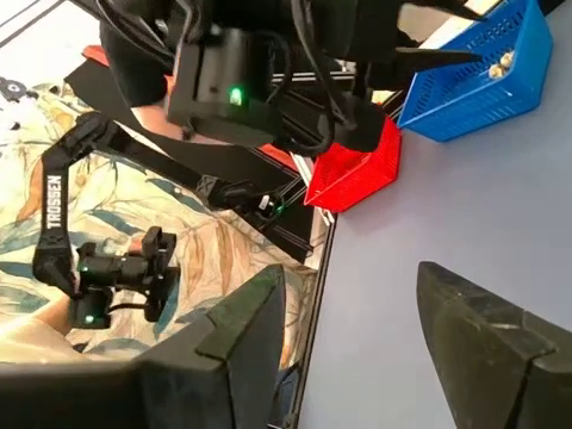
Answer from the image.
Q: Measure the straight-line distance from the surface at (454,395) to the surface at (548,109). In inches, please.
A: Looks like 13 inches.
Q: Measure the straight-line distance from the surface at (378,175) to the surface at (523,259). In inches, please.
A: Looks like 10 inches.
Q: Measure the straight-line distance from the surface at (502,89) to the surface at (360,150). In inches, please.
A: Looks like 6 inches.
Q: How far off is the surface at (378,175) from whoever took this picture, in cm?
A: Close to 50 centimeters.
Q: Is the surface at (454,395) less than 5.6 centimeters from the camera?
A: No.
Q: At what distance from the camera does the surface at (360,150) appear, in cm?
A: 29 centimeters, roughly.
